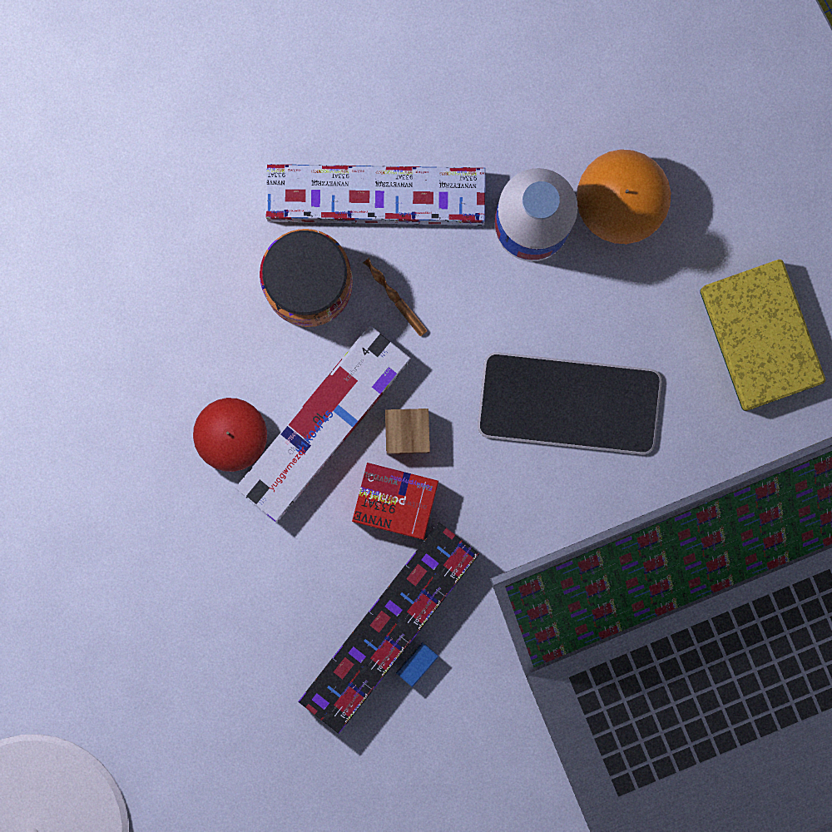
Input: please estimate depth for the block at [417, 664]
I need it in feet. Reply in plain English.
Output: Seen from the camera, the block at [417, 664] lies at a depth of 9.1 ft.
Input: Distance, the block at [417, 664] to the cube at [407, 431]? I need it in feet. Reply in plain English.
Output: The direct distance between the block at [417, 664] and the cube at [407, 431] works out to 0.7 ft.
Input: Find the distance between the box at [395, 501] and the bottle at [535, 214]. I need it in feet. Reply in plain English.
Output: The distance of the box at [395, 501] from the bottle at [535, 214] is about 1.0 ft.
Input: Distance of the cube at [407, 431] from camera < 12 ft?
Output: Yes.
